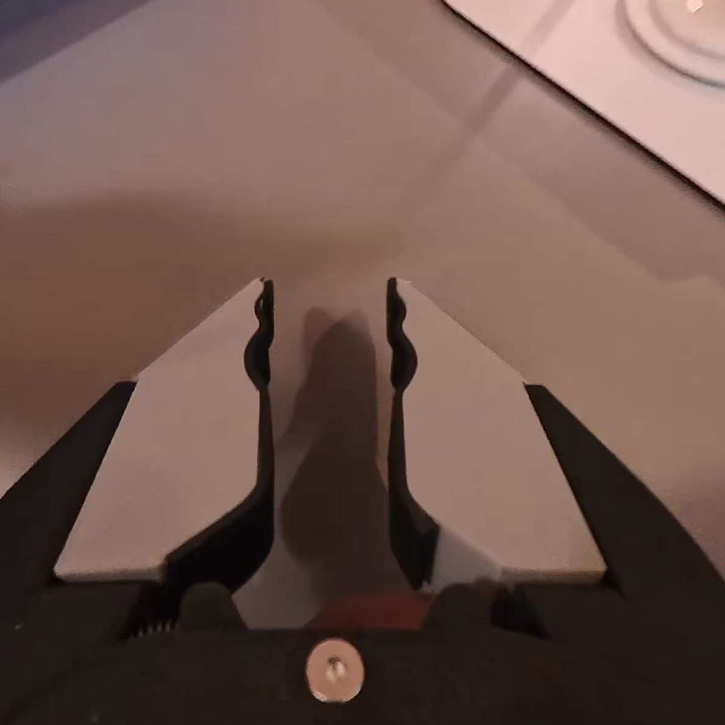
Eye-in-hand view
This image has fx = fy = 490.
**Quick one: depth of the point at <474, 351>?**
The distance from the camera to the point at <474, 351> is 10.4 centimetres.

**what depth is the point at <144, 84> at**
The z-distance from the camera to the point at <144, 84> is 19.5 centimetres.

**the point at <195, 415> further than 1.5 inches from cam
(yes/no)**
Yes

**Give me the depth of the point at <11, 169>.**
The estimated depth of the point at <11, 169> from the camera is 17.8 centimetres.

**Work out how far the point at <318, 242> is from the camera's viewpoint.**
The depth of the point at <318, 242> is 18.1 centimetres.

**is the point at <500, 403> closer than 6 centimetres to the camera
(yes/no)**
No

